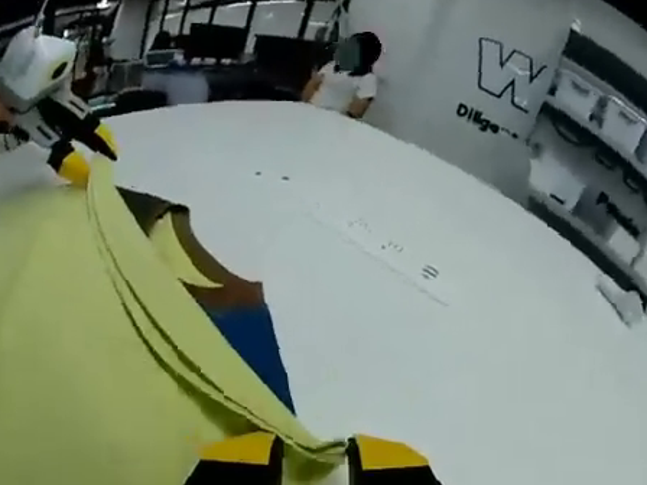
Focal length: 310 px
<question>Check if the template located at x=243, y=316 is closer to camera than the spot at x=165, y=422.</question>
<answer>Nope</answer>
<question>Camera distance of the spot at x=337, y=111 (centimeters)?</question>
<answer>Approximately 190 centimeters</answer>
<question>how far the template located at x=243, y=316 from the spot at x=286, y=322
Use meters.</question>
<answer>Approximately 0.03 meters</answer>
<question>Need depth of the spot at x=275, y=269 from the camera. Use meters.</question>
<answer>Approximately 0.22 meters</answer>
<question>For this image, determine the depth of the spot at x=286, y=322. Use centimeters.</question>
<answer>Approximately 18 centimeters</answer>
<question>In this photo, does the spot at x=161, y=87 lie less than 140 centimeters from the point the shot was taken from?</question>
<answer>Nope</answer>
